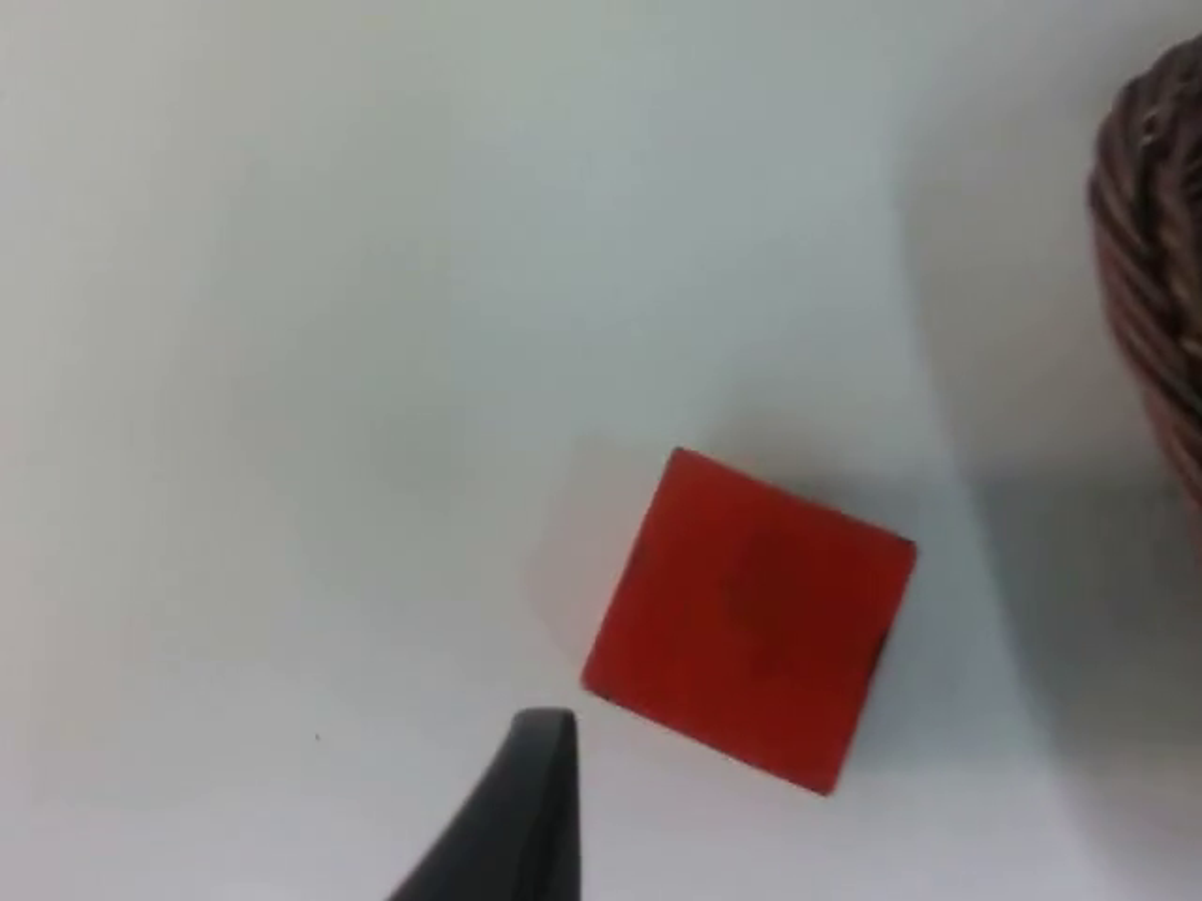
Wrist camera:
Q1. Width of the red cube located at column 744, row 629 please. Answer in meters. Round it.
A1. ~0.05 m

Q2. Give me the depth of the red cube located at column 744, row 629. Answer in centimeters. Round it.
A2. ~21 cm

